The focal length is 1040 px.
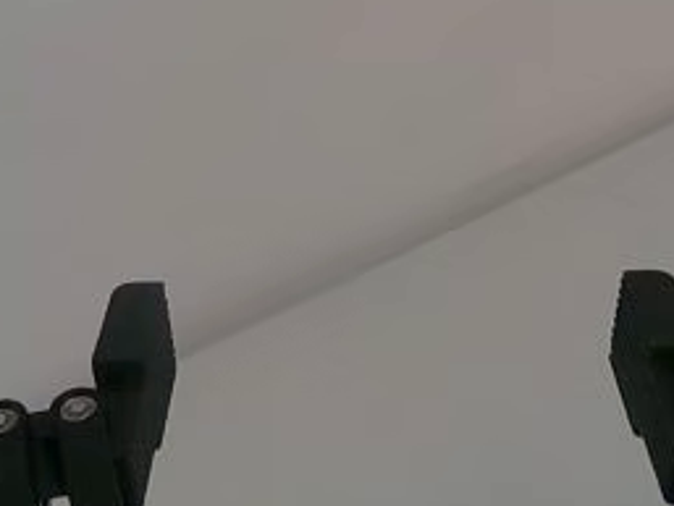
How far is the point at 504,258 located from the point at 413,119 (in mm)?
84

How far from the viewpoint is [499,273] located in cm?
42.7

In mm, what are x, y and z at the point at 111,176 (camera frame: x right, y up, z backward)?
(-90, 31, -414)

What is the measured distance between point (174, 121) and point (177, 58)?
2.6 cm

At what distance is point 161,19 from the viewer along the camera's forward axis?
0.395 meters

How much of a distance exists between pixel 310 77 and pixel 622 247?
149mm

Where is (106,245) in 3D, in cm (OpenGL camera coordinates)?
(-9.4, 0.4, -42.6)

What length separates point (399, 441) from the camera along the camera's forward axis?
0.360 metres

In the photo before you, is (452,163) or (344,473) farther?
(452,163)

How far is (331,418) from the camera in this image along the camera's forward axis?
1.241 feet

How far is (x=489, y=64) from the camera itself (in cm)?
48.4

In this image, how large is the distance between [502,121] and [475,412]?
0.618ft

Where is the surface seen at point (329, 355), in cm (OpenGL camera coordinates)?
(-0.3, -4.0, -40.9)

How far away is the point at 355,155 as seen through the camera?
0.470 meters

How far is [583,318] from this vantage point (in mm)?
391

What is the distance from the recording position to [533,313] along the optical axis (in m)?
0.401

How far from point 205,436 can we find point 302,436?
38mm

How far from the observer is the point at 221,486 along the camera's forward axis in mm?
361

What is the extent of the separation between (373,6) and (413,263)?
112 millimetres

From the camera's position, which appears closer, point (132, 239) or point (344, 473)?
point (344, 473)
